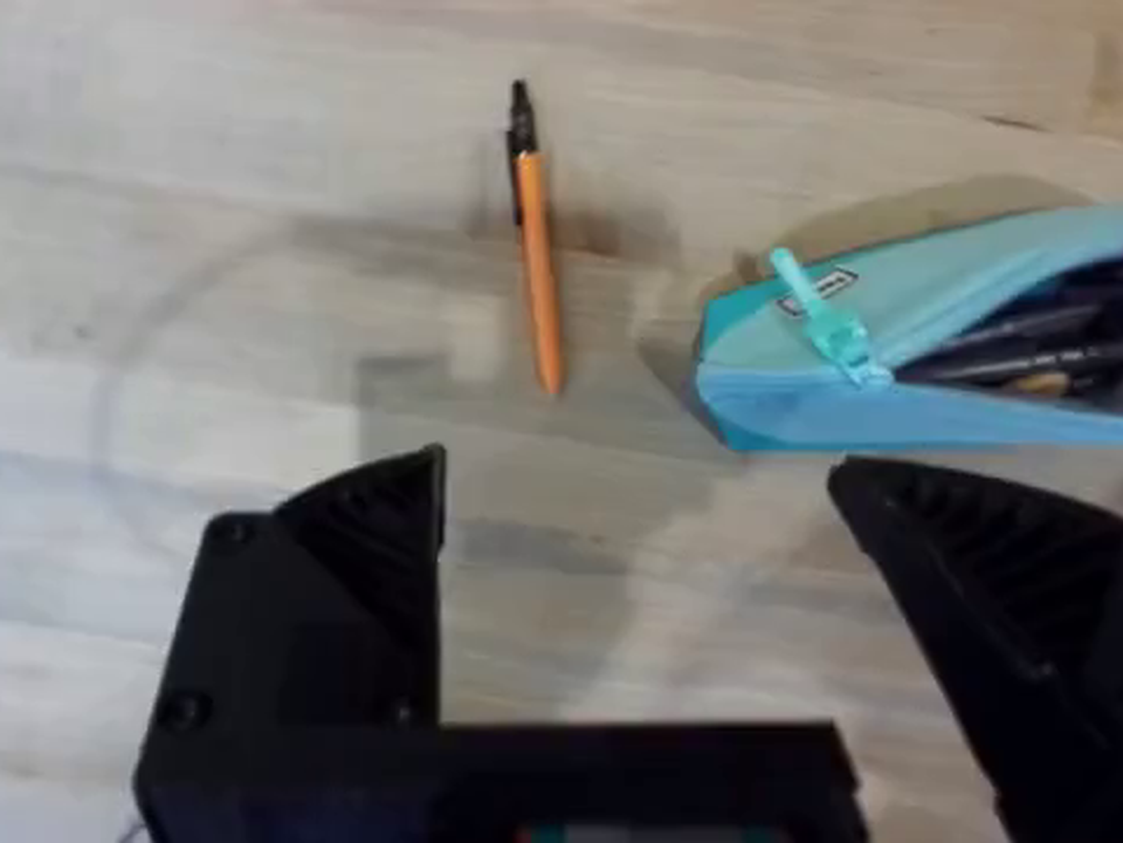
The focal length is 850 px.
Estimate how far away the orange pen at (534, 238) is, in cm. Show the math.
Actual span ≈ 14.5 cm
Edges: (514, 86), (555, 395)
Span in the image = sqrt((555 - 514)^2 + (395 - 86)^2) = 312 px
Depth = focal length * actual span / span in the image = 850 * 14.5 / 312 = 39.5 cm
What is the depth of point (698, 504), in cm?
42.5
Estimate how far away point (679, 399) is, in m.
0.42
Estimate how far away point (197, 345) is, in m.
0.41
